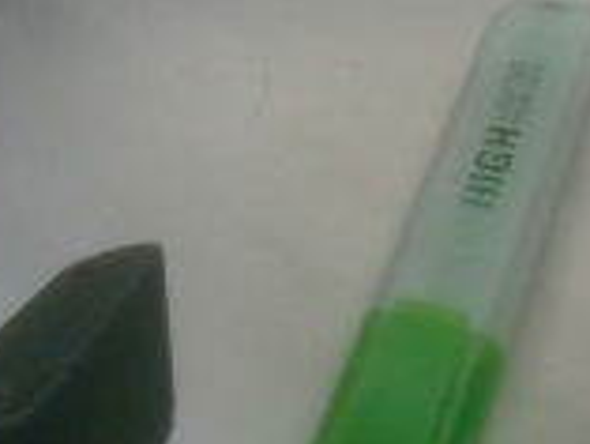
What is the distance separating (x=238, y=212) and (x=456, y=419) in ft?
0.231

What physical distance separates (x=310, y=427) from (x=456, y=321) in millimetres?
32

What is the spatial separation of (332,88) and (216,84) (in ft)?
0.097

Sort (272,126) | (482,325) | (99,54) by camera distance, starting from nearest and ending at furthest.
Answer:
(482,325) → (272,126) → (99,54)

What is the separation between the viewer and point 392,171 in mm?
169

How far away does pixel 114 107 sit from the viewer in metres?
0.203

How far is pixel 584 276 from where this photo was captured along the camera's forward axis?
144mm

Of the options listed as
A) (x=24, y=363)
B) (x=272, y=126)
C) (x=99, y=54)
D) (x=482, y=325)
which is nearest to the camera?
(x=24, y=363)

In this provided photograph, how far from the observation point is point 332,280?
0.157 m

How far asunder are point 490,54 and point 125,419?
0.360ft

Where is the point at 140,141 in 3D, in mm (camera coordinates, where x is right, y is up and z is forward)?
(-35, 19, 193)

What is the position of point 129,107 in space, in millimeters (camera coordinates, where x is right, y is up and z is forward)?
(-39, 27, 201)

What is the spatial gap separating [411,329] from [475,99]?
0.051 m

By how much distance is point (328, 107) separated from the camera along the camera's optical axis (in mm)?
185

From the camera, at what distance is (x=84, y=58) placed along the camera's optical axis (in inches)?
8.54

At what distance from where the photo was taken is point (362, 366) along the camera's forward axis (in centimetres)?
12.9

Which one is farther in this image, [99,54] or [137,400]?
[99,54]

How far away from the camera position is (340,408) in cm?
12.6

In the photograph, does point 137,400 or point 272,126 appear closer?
point 137,400

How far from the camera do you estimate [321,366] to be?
14.7cm

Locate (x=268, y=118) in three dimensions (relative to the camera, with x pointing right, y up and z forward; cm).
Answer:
(-0.5, 2.3, 18.8)

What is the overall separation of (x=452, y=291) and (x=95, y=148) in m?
0.099
